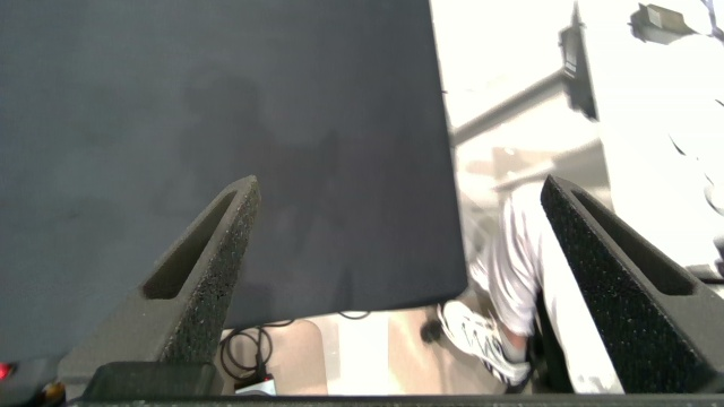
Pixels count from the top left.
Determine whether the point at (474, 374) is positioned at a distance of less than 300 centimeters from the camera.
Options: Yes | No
Yes
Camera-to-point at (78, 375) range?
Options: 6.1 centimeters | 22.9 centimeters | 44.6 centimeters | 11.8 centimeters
6.1 centimeters
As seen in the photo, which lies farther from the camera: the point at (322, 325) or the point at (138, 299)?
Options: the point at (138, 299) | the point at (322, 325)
the point at (322, 325)
